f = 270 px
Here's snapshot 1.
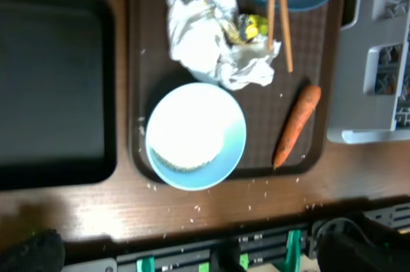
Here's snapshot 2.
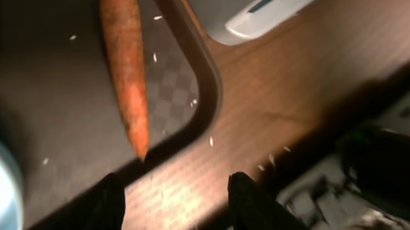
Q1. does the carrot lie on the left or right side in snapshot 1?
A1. Right

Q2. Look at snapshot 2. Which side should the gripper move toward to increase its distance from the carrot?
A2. Right

